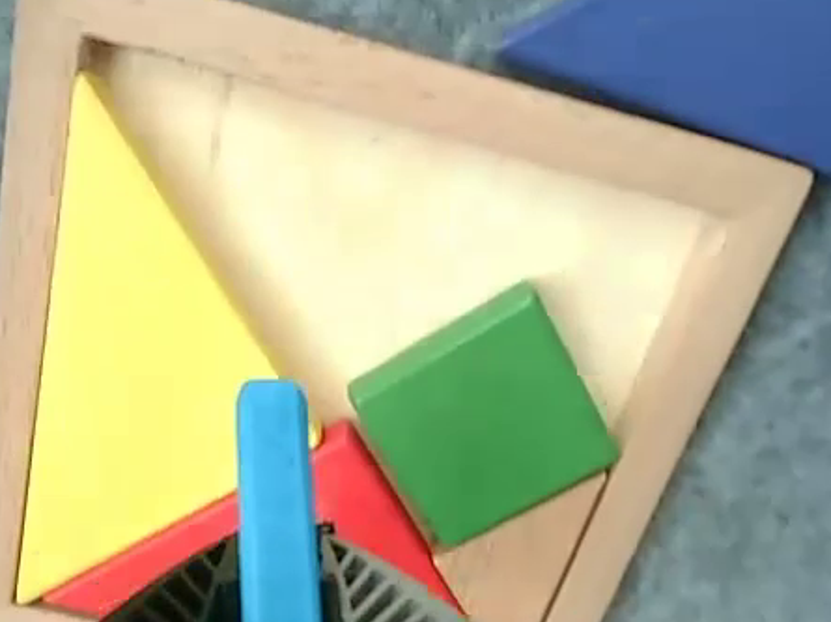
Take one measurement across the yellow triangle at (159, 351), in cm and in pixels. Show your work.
Physical span ~ 3.8 cm
Edge pixels: (46, 338), (270, 365)
Span in the image = sqrt((270 - 46)**2 + (365 - 338)**2) = 226 px
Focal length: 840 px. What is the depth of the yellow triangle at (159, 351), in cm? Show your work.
Distance = focal length * physical span / span in the image = 840 * 3.8 / 226 = 14.1 cm
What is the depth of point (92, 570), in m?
0.161
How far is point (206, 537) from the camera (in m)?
0.158
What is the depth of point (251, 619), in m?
0.110
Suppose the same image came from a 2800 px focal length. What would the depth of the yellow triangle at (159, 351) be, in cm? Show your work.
Distance = focal length * physical span / span in the image = 2800 * 3.8 / 226 = 47.1 cm
